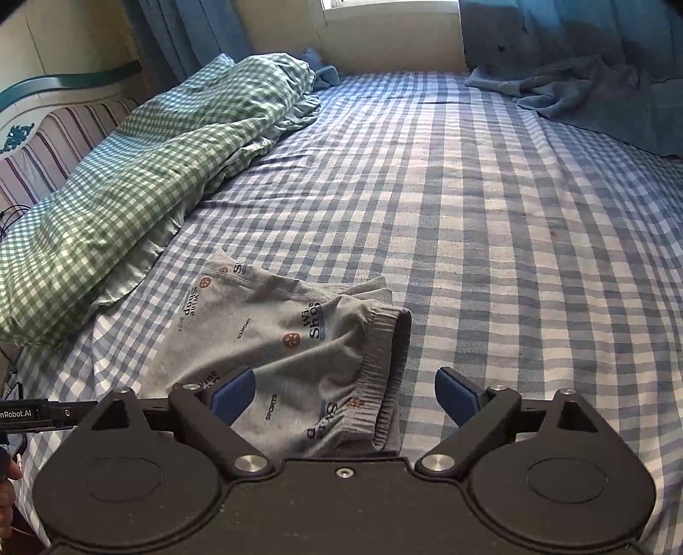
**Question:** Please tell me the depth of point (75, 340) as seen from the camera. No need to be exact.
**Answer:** About 40 centimetres.

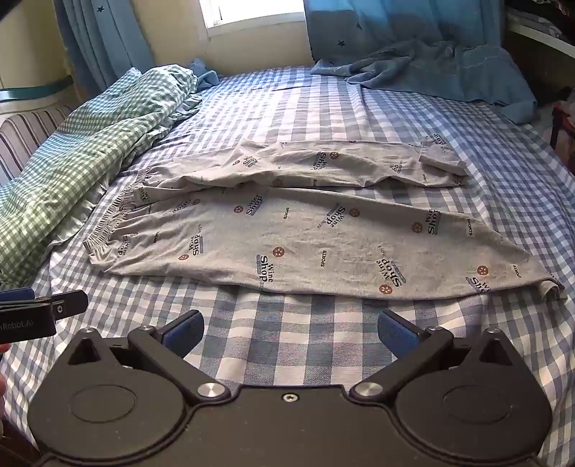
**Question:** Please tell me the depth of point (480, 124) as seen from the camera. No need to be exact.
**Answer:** About 58 centimetres.

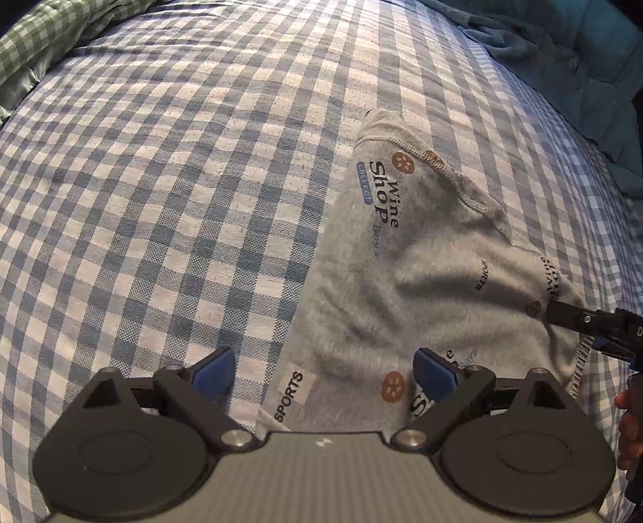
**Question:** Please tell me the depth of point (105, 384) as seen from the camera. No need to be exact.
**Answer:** About 7 centimetres.

